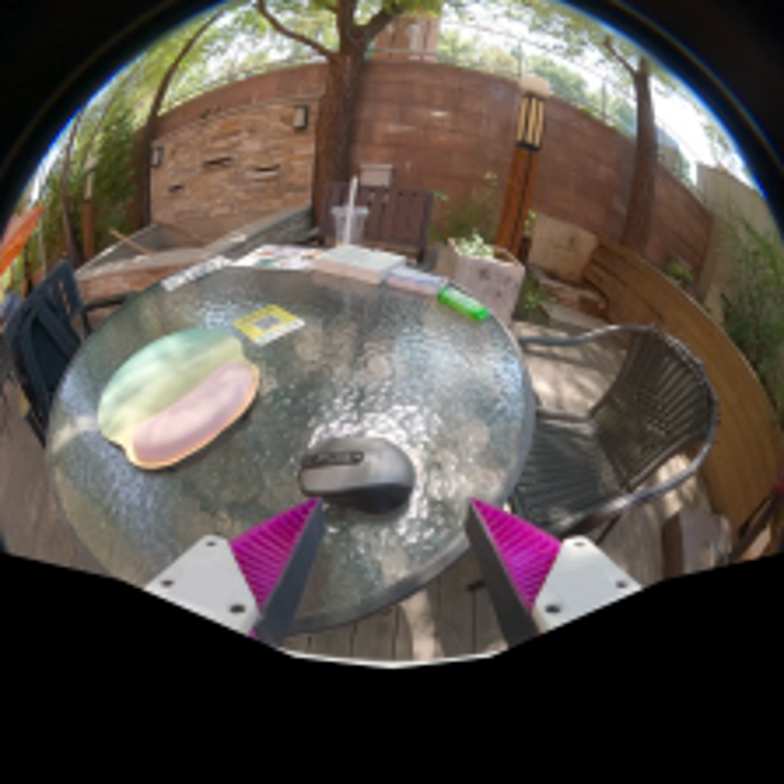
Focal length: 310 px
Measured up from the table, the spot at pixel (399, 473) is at 1 in.
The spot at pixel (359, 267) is 1 in above the table.
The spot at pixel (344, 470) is 1 in above the table.
